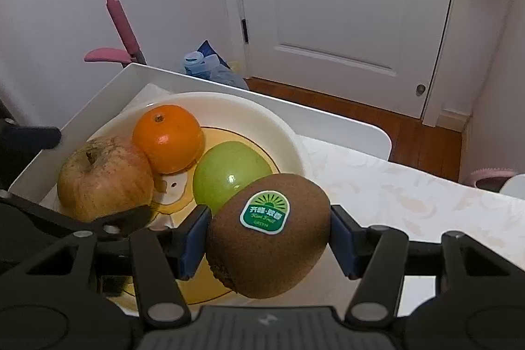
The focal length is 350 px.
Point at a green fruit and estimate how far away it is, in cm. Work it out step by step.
Position in the image: (229, 165)
Edges: (193, 195), (254, 151)
Apparent span = √((254 - 193)² + (195 - 151)²) = 75 px
Real span ≈ 5.1 cm
Distance = focal length × real span / apparent span = 350 × 5.1 / 75 = 23.8 cm
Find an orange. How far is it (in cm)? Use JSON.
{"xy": [170, 134], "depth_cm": 25.7}
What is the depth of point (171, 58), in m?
1.111
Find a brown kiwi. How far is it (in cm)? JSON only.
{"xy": [257, 264], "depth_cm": 11.5}
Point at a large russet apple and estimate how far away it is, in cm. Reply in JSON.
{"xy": [108, 176], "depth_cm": 20.5}
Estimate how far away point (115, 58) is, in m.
0.508
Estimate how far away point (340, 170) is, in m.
0.275
